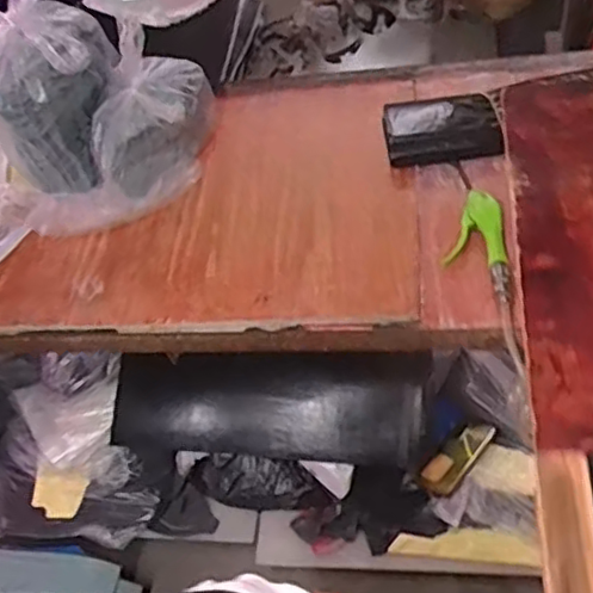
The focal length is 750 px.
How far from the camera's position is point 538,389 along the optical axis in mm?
575

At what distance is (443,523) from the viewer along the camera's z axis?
1.262 metres

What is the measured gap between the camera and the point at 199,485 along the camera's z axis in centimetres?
136.6

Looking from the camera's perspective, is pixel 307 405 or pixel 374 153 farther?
pixel 307 405

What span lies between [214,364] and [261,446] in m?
0.175

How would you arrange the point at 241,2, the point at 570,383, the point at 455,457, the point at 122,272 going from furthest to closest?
1. the point at 241,2
2. the point at 455,457
3. the point at 122,272
4. the point at 570,383

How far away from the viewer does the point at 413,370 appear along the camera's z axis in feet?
4.291

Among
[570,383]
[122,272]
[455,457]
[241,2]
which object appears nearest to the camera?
[570,383]

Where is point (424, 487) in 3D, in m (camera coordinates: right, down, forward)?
(0.219, 0.327, 1.309)

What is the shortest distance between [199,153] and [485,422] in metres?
0.678

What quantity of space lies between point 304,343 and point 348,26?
1.334 meters

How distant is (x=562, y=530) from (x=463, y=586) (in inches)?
34.74

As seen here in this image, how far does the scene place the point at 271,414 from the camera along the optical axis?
1.357 meters

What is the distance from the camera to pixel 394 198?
3.311ft

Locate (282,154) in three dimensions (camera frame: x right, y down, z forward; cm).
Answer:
(-2.1, -20.9, 110.3)

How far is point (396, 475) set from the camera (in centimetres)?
131.5

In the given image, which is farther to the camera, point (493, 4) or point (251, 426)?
point (493, 4)

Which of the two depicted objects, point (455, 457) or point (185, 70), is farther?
point (455, 457)

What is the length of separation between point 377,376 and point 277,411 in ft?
0.623

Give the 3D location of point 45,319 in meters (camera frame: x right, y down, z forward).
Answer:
(-0.346, 0.031, 1.034)

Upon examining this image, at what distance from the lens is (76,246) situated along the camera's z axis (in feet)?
3.430

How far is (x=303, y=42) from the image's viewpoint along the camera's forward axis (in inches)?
79.29

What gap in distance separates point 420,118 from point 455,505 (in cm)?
63.1
